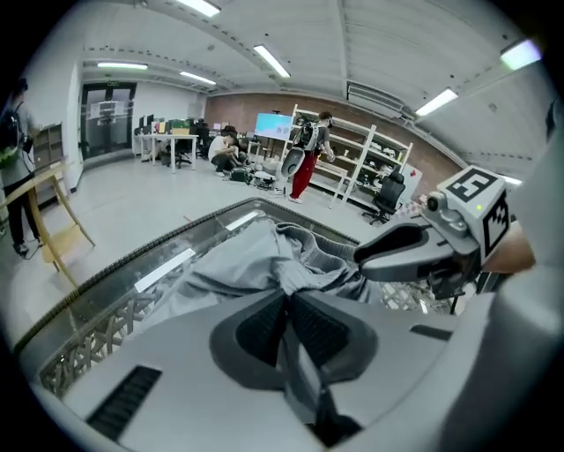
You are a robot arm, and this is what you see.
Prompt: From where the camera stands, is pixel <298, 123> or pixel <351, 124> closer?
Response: pixel <351, 124>

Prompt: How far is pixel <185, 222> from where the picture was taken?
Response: 1.15 m

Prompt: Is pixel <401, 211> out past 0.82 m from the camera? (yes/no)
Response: yes

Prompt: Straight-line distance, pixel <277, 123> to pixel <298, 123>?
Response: 0.75 m

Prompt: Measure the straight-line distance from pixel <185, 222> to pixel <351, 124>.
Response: 3.65 m

